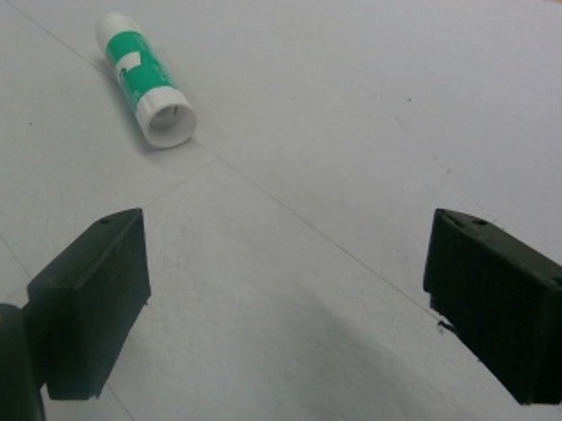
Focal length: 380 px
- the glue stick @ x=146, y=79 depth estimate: 17.1 centimetres
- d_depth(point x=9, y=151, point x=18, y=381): 12.4 centimetres
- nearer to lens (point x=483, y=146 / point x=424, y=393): Point x=424, y=393
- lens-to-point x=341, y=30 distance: 26.1 centimetres
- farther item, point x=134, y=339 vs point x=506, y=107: Point x=506, y=107
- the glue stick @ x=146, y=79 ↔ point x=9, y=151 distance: 7.5 centimetres
